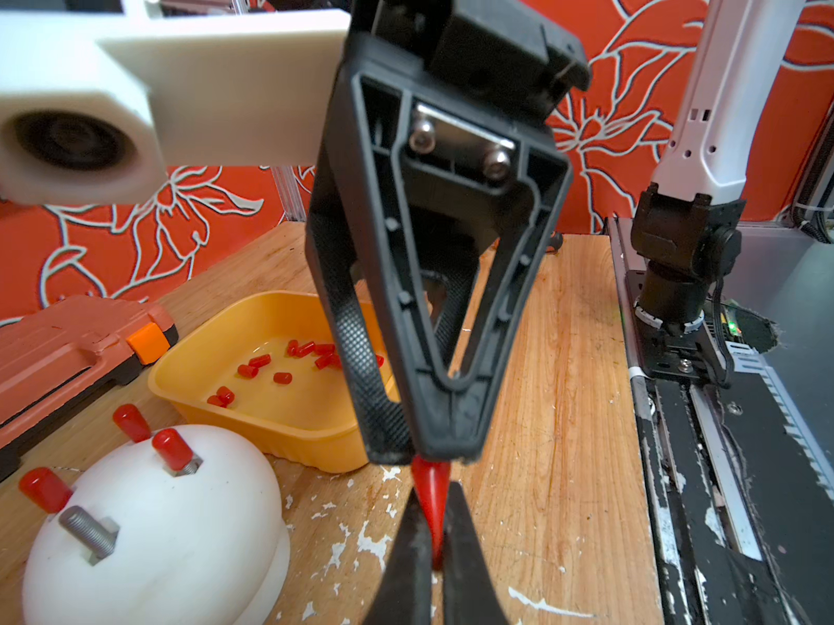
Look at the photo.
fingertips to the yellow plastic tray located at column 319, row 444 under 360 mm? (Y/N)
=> Y
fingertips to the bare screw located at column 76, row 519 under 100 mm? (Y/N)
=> N
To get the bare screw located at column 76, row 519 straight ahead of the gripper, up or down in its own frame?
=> down
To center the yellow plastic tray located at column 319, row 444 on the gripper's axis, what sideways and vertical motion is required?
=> left: 86 mm; down: 118 mm
